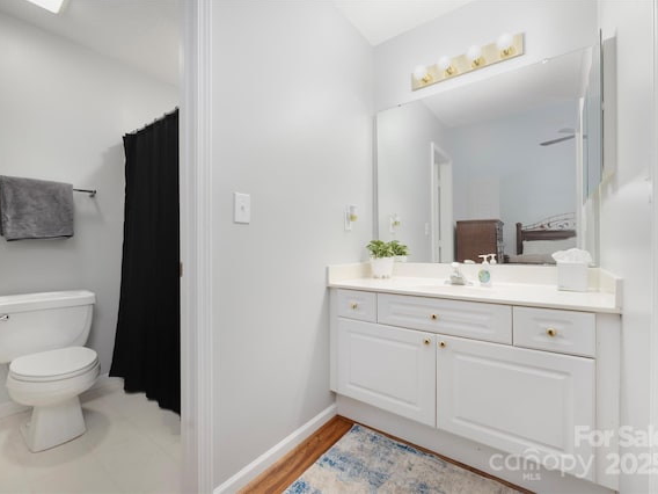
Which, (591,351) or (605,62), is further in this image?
(605,62)

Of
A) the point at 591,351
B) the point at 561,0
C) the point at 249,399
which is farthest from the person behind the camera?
the point at 561,0

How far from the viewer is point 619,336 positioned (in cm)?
103

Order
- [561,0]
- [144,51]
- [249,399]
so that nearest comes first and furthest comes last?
[249,399] < [561,0] < [144,51]

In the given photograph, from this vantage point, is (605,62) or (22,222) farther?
(22,222)

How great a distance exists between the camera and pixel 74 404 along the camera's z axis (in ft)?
5.27

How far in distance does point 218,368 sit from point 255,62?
4.14ft

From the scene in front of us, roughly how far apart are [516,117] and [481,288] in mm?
935

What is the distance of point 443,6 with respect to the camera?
1.82 m

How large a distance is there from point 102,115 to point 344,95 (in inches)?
67.7

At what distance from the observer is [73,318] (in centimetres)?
187

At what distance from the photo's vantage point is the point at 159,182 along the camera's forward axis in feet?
6.26

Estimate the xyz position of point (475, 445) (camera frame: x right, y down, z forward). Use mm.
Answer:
(636, 864, 1365)

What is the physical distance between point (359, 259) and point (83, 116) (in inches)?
82.9

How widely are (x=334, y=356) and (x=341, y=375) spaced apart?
0.33 ft

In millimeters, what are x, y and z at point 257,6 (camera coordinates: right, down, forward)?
(-307, -1030, 1324)

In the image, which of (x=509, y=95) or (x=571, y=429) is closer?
(x=571, y=429)

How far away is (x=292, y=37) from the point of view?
151cm

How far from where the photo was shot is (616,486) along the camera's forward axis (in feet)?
3.41

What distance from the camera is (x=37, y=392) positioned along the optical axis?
142 cm

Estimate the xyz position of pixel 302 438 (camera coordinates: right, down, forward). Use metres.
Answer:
(-0.13, 0.95, 1.53)

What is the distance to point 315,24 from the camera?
1.67m

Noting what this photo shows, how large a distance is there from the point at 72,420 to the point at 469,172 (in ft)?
8.30
